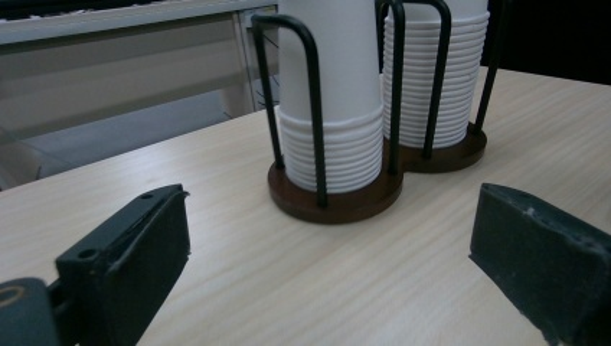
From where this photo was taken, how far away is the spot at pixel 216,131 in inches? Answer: I'd estimate 13.9 inches.
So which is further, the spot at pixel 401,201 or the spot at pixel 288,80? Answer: The spot at pixel 401,201 is deeper.
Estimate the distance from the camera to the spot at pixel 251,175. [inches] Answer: 10.7 inches from the camera.
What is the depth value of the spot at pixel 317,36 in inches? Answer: It's about 6.8 inches away.
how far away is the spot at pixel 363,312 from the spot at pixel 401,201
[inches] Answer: Looks like 3.8 inches.
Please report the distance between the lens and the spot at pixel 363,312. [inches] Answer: 6.2 inches.
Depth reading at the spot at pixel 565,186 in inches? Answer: 9.0 inches from the camera.
